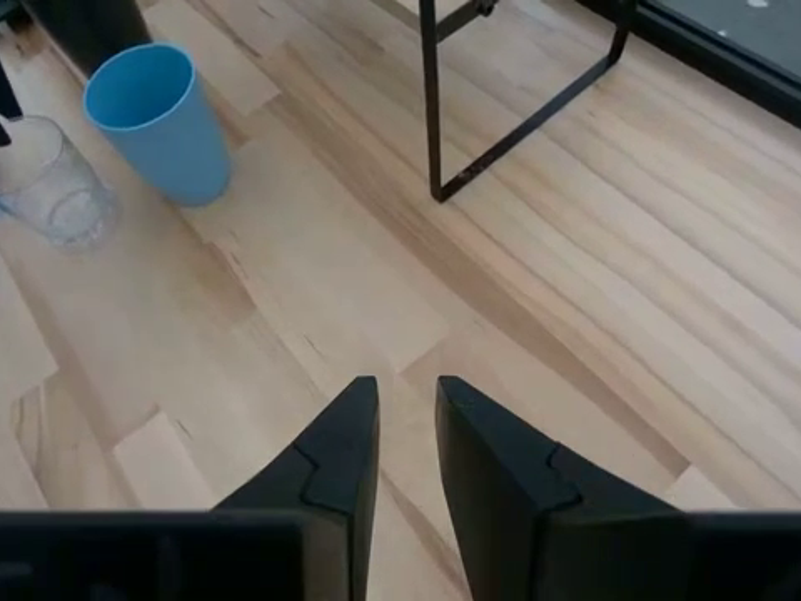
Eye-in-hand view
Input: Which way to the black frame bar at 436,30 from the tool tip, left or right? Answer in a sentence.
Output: Relative to my fingers, the black frame bar at 436,30 is on my right.
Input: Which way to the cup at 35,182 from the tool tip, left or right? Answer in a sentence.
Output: Relative to my fingers, the cup at 35,182 is on my left.
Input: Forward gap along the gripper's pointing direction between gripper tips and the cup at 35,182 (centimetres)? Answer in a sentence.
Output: Looking down the gripper's axis, the fingertips are behind the cup at 35,182 by 31.2cm.
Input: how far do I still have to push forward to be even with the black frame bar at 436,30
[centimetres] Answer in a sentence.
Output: The along-axis distance from the fingertips to the black frame bar at 436,30 works out to 22.0cm.
